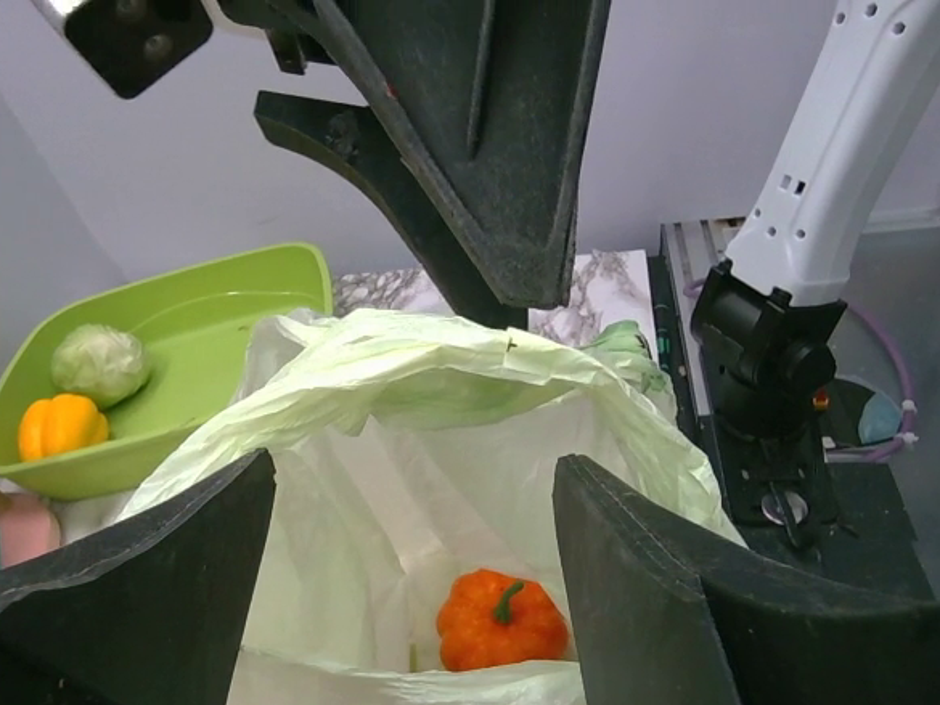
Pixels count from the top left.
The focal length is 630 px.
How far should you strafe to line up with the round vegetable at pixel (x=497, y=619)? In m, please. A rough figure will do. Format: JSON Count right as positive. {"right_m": 0.04}
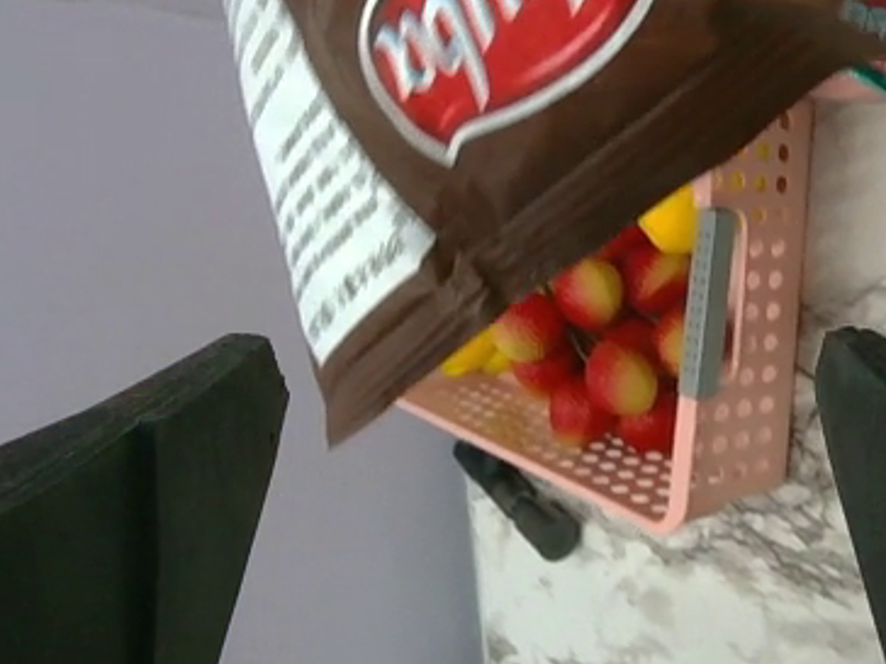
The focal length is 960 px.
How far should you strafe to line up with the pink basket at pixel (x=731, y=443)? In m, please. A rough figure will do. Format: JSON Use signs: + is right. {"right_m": 0.07}
